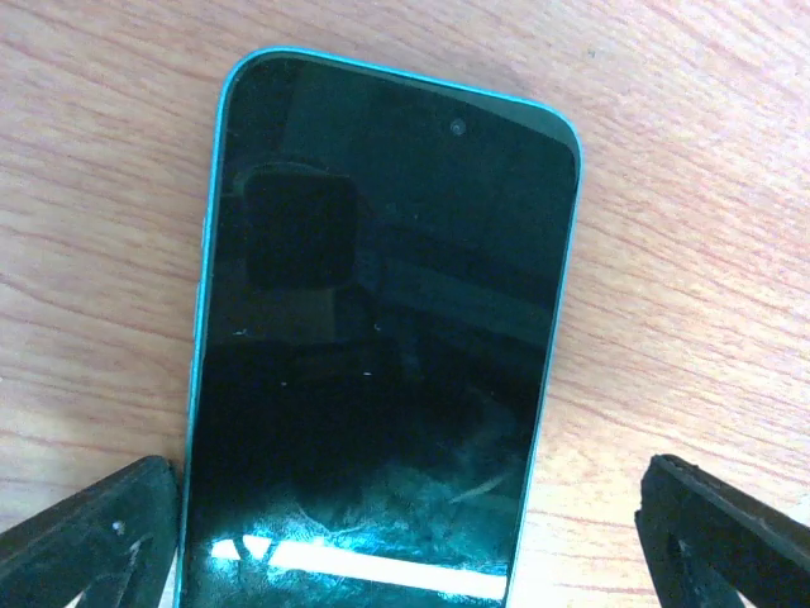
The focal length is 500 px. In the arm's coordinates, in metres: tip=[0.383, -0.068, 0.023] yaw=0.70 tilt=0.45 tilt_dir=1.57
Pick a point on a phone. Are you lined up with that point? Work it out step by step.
Phone: at (389, 222)
Spot straight below the gripper: (396, 470)
Gap right in the image ≈ -0.002 m
Gap up in the image ≈ 0.051 m
Image right, in the arm's axes = (cos(yaw), sin(yaw)) = (cos(0.70), sin(0.70)) = (0.765, 0.644)
Image up, in the arm's axes = (-sin(yaw), cos(yaw)) = (-0.644, 0.765)
Move = gap right * image right + gap up * image up = -0.002 * (0.765, 0.644) + 0.051 * (-0.644, 0.765) = (-0.034, 0.038) m
Goal = tip + move = (0.383, -0.068) + (-0.034, 0.038) = (0.349, -0.030) m
Distance to move = sqrt((-0.034)^2 + 0.038^2) = 0.051 m
Lined up (within 0.02 m)? 0.051 >= 0.02, so no
